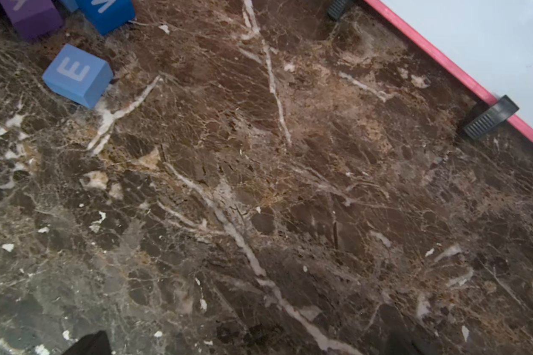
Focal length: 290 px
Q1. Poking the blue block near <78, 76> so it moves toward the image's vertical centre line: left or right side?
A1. Left.

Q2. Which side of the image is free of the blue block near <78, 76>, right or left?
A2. Right.

